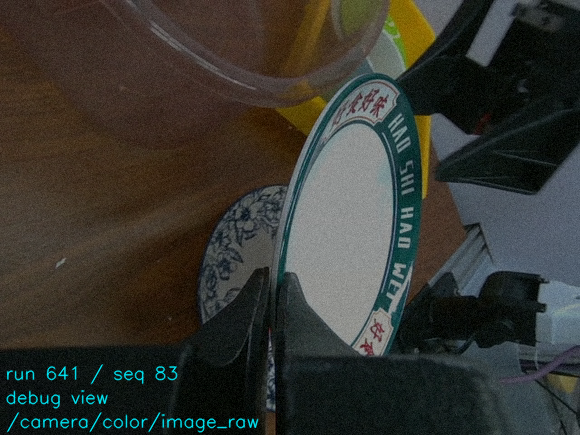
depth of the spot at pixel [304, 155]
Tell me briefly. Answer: Somewhere near 0.138 m.
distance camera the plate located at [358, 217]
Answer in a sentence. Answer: The depth is 0.238 m.
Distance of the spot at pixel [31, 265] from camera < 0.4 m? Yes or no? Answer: yes
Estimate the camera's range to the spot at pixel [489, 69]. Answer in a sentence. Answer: That's 0.268 m.
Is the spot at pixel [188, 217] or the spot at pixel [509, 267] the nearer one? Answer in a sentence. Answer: That would be the spot at pixel [188, 217].
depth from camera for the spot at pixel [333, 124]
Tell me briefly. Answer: Roughly 0.170 m from the viewpoint.
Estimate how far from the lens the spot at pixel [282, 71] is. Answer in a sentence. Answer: The depth is 0.414 m.
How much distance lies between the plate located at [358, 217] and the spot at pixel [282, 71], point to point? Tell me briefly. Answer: Best guess: 0.254 m.
